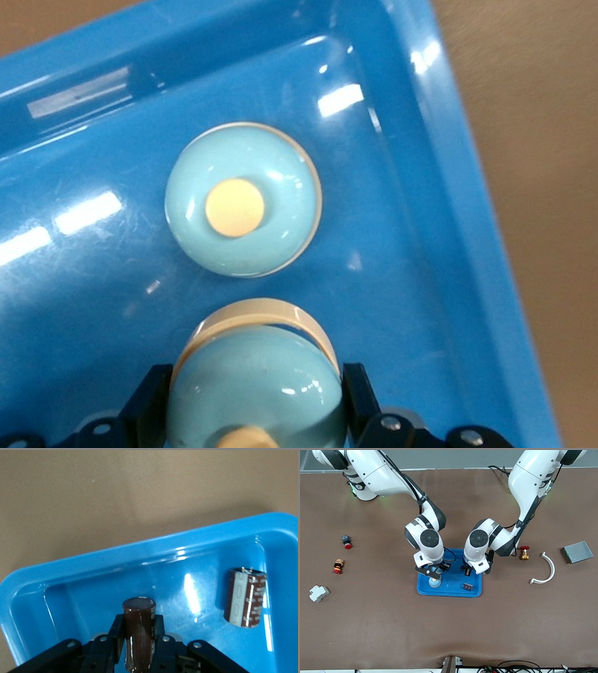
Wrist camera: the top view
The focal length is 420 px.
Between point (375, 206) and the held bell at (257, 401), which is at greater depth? Point (375, 206)
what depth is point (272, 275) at 19.0 cm
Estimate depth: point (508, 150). 18.7 cm
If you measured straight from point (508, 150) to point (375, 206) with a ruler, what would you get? 6.3 cm
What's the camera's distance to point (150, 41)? 14.7 cm
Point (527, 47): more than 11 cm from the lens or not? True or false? True
